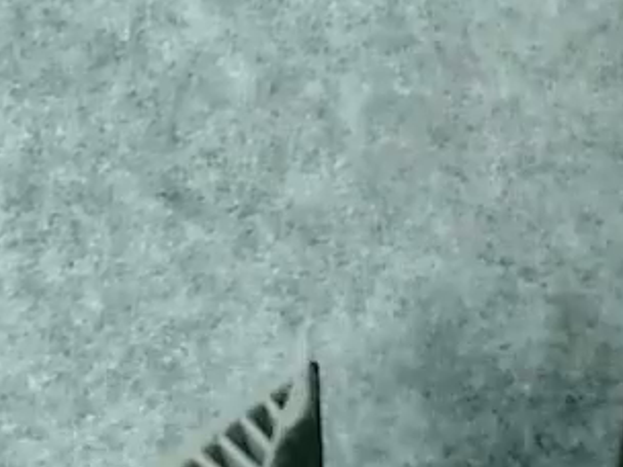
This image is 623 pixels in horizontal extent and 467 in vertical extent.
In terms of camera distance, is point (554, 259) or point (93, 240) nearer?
point (554, 259)

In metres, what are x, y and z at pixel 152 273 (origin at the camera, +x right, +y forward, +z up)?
(-0.028, 0.169, -0.007)

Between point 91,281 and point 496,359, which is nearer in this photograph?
point 496,359

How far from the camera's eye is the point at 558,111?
0.158 meters

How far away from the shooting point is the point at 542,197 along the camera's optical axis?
155 mm

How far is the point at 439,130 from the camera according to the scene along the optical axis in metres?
0.162

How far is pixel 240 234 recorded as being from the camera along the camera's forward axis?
0.166 meters

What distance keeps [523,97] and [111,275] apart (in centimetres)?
7.9

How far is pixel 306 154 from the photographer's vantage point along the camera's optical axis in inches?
6.56

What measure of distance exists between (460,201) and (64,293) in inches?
2.85

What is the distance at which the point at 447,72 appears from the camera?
0.538 feet

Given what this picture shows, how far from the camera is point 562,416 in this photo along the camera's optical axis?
145 millimetres

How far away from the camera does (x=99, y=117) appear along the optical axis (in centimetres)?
17.8

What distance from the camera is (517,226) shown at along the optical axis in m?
0.154

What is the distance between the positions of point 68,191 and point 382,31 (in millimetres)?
64

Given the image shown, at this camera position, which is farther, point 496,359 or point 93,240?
point 93,240

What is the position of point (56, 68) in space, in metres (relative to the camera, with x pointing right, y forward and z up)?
(-0.047, 0.182, 0.031)

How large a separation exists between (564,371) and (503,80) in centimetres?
5.2

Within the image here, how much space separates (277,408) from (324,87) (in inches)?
2.79

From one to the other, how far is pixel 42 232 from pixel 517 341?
0.289 ft

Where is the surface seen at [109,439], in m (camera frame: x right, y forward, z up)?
(-0.035, 0.163, -0.036)
